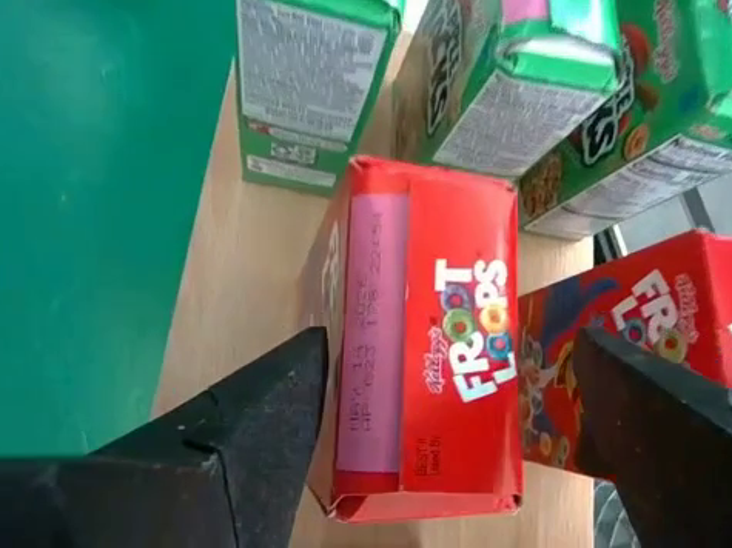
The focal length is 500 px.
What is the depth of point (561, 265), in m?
0.26
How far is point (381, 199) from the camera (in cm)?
10.5
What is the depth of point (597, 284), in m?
0.17
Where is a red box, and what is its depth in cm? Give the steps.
Position in the image: (407, 280)
Edge pixels: (407, 166), (413, 518)
Apparent span = √((413 - 407)² + (518 - 166)²) = 352 px
Real span ≈ 7.1 cm
Distance from the camera = focal length · real span / apparent span = 500 · 7.1 / 352 = 10.1 cm
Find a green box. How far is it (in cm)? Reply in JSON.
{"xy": [315, 39], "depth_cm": 12.7}
